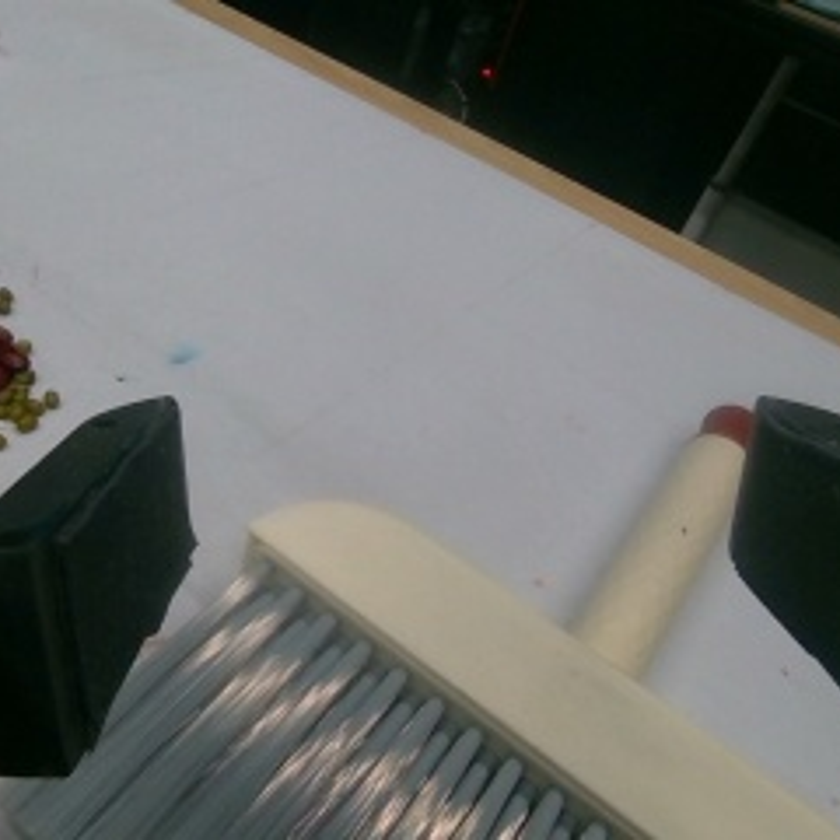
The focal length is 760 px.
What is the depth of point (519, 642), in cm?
19.4
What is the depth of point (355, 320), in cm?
28.8
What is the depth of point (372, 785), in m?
0.156
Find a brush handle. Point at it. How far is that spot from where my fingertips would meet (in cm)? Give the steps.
Where the fingertips would meet: pixel (461, 463), depth ≈ 11.2 cm
Brush handle: pixel (645, 579), depth ≈ 21.7 cm
Forward = object depth − fingertip depth = 21.7 − 11.2 = 10.5 cm
Right of the fingertips ≈ 6.1 cm
Down from the fingertips ≈ 3.9 cm
Distance = √(forward² + right² + down²) = √(10.5² + 6.1² + 3.9²) = 12.8 cm
